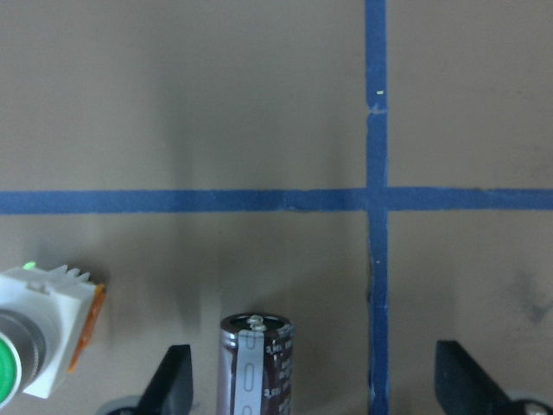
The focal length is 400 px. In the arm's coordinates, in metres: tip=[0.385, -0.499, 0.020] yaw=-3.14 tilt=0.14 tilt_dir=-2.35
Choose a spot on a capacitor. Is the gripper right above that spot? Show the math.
Capacitor: pixel (256, 362)
Spot straight below the gripper: (302, 336)
Error right in the picture ~ -0.022 m
Error up in the picture ~ 0.001 m
Picture right, in the arm's axes = (cos(yaw), sin(yaw)) = (cos(-3.14), sin(-3.14)) = (-1.000, -0.002)
Picture up, in the arm's axes = (-sin(yaw), cos(yaw)) = (0.002, -1.000)
Move = error right * picture right + error up * picture up = -0.022 * (-1.000, -0.002) + 0.001 * (0.002, -1.000) = (0.022, -0.001) m
Target = tip + move = (0.385, -0.499) + (0.022, -0.001) = (0.407, -0.500) m
Length of the move = sqrt(0.022**2 + (-0.001)**2) = 0.022 m
Lined up (within 0.02 m)? 0.022 >= 0.02, so no
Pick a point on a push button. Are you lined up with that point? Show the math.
Push button: pixel (42, 337)
Spot straight below the gripper: (302, 336)
Error right in the picture ~ -0.090 m
Error up in the picture ~ 0.018 m
Picture right, in the arm's axes = (cos(yaw), sin(yaw)) = (cos(-3.14), sin(-3.14)) = (-1.000, -0.002)
Picture up, in the arm's axes = (-sin(yaw), cos(yaw)) = (0.002, -1.000)
Move = error right * picture right + error up * picture up = -0.090 * (-1.000, -0.002) + 0.018 * (0.002, -1.000) = (0.090, -0.018) m
Target = tip + move = (0.385, -0.499) + (0.090, -0.018) = (0.475, -0.517) m
Length of the move = sqrt(0.090**2 + (-0.018)**2) = 0.092 m
Lined up (within 0.02 m)? 0.092 >= 0.02, so no
